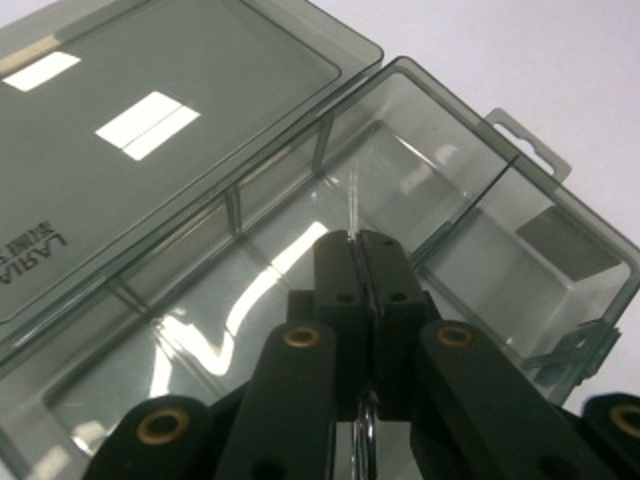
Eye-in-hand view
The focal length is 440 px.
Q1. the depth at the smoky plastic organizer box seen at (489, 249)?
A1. Roughly 20.3 centimeters

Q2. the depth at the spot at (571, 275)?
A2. Roughly 19.7 centimeters

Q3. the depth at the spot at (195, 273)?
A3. Roughly 17.7 centimeters

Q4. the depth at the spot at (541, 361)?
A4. Roughly 17.9 centimeters

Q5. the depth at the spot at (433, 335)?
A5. Roughly 7.2 centimeters

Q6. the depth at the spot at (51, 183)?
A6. Roughly 18.2 centimeters

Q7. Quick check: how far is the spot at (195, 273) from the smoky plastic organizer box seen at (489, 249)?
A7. Roughly 13.3 centimeters

